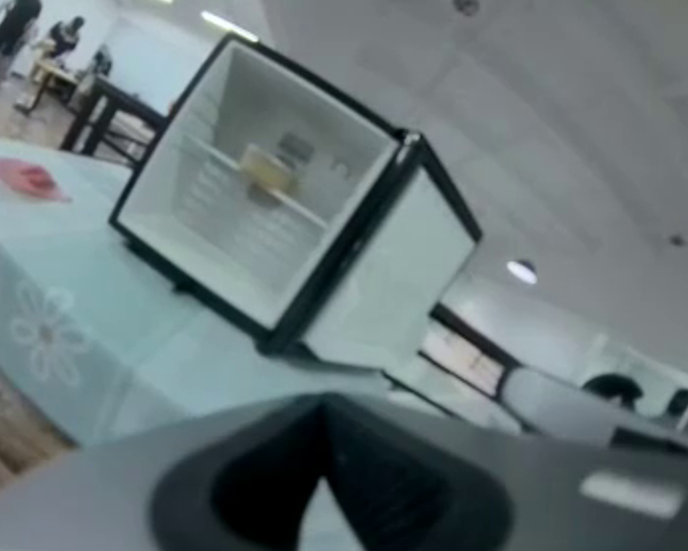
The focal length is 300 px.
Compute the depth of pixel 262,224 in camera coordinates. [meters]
0.691 meters from the camera.
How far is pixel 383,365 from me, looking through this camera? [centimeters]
I'd say 68.9 centimeters.
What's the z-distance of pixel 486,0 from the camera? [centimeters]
It's roughly 153.2 centimeters from the lens.
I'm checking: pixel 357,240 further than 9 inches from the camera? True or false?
True.
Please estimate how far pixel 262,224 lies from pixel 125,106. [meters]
Estimated: 0.995 meters.
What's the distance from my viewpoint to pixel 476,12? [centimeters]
It's about 162.4 centimeters away.
